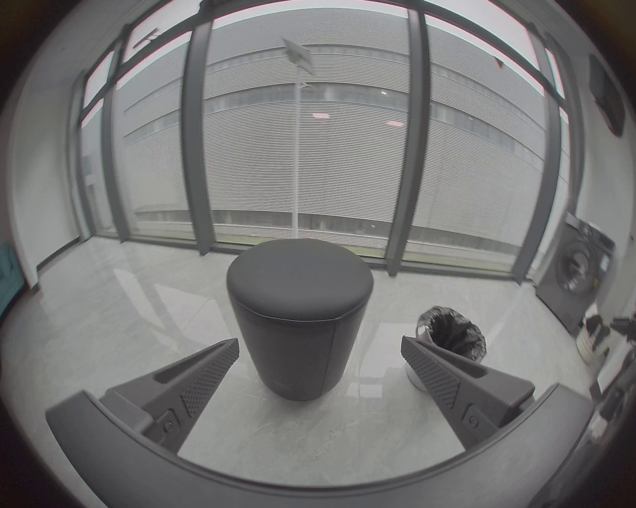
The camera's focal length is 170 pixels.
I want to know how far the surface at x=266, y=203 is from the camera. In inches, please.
about 45.6 in
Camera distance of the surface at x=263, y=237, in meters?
about 1.293 m
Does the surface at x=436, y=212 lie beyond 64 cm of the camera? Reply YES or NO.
YES
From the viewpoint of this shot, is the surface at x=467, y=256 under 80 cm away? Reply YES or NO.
NO
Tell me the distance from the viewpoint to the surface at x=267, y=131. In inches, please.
about 36.0 in
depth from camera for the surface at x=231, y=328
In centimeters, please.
about 70.4 cm
